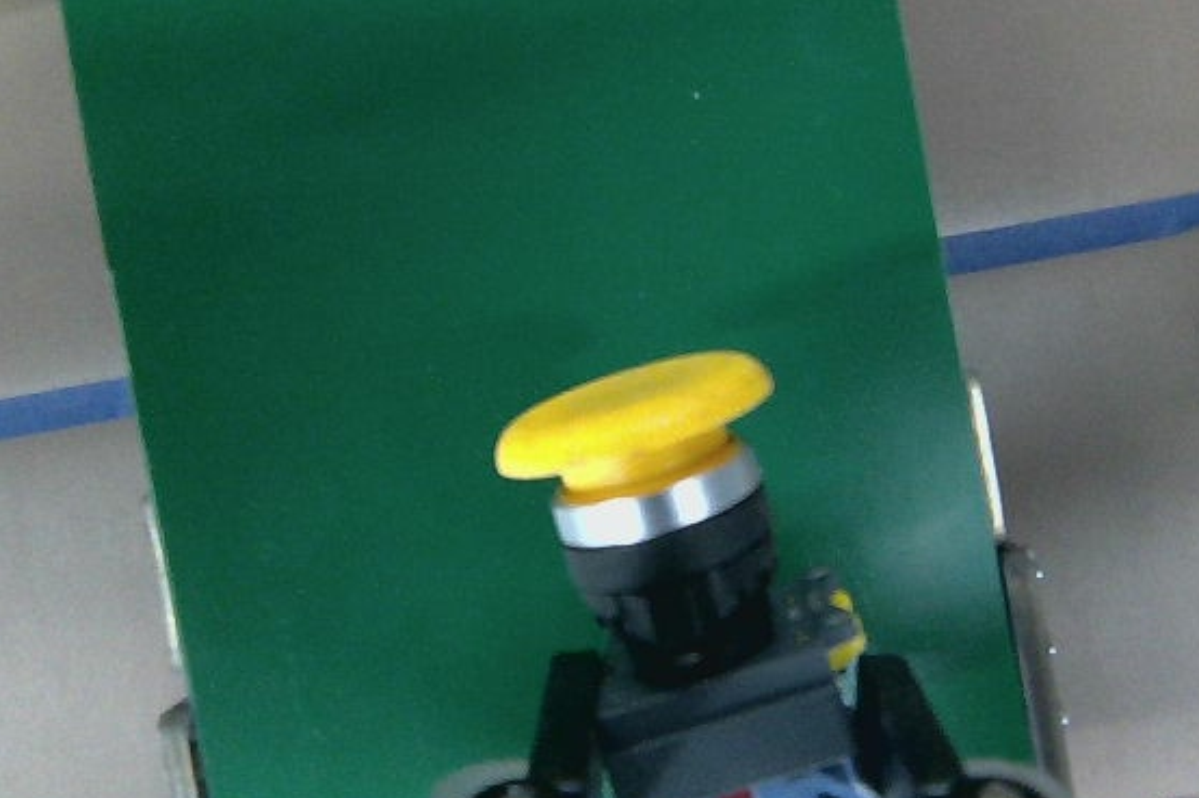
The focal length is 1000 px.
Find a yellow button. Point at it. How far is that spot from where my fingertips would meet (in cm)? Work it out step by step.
Where the fingertips would meet: pixel (738, 705), depth ≈ 16.0 cm
Yellow button: pixel (639, 429), depth ≈ 13.9 cm
Ahead = object depth - fingertip depth = 13.9 - 16.0 = -2.1 cm
Right of the fingertips ≈ -1.5 cm
Down from the fingertips ≈ -4.6 cm
Distance = √(ahead² + right² + down²) = √((-2.1)² + (-1.5)² + (-4.6)²) = 5.3 cm
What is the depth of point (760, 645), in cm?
14.3
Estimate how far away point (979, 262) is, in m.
0.26
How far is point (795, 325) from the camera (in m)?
0.18
